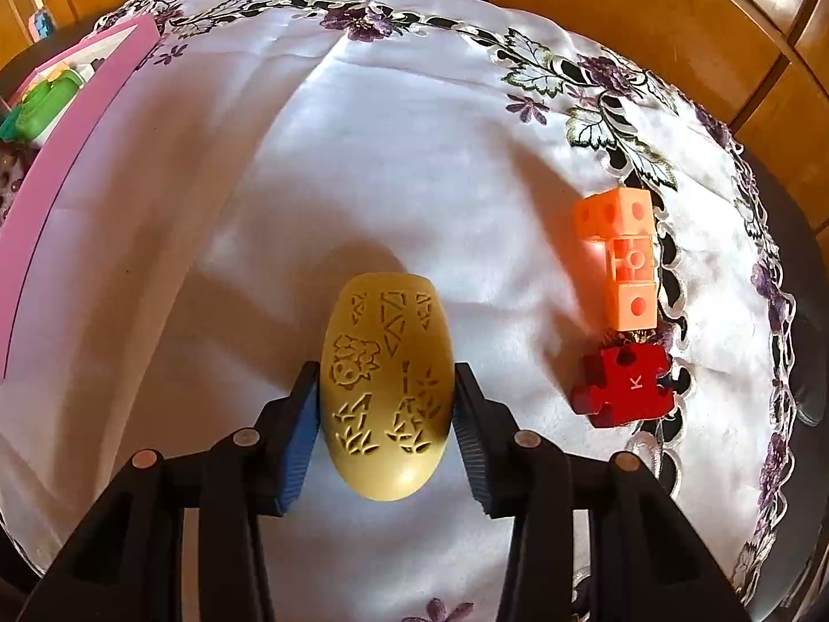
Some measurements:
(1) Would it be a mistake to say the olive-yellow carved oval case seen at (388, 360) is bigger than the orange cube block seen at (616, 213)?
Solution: no
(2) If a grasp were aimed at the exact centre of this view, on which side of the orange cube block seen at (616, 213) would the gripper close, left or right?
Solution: left
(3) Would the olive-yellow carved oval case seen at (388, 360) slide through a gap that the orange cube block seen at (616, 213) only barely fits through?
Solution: no
